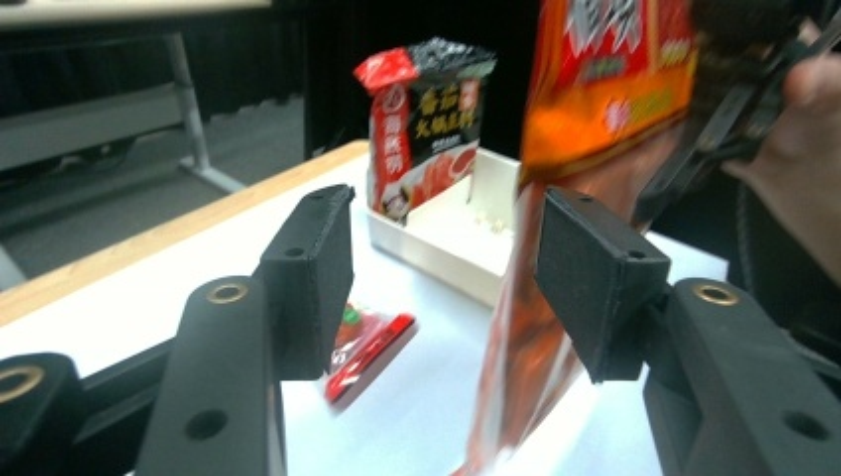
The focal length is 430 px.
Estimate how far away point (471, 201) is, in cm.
53.5
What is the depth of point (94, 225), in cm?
155.0
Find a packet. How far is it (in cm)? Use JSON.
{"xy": [425, 78], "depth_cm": 39.8}
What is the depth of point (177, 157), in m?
2.014
